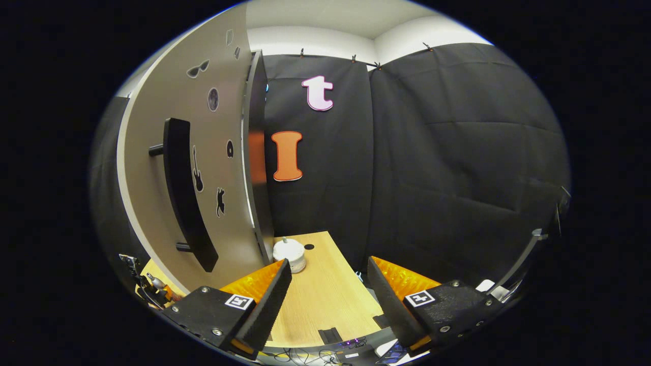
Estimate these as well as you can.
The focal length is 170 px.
Depth to the spot at [316, 95], please.
[A] 1.512 m
[B] 0.529 m
[C] 0.895 m
[C]
Depth to the spot at [338, 98], please.
[A] 0.532 m
[B] 0.301 m
[C] 0.941 m
[C]
Depth to the spot at [439, 278], please.
[A] 1.088 m
[B] 1.862 m
[C] 3.186 m
[D] 0.636 m
[D]
Depth to the spot at [322, 250], please.
[A] 0.854 m
[B] 1.678 m
[A]
Depth to the spot at [398, 83], please.
[A] 0.286 m
[B] 0.474 m
[C] 0.787 m
[C]
Depth to the spot at [425, 233], please.
[A] 1.360 m
[B] 0.768 m
[C] 0.434 m
[D] 0.245 m
[B]
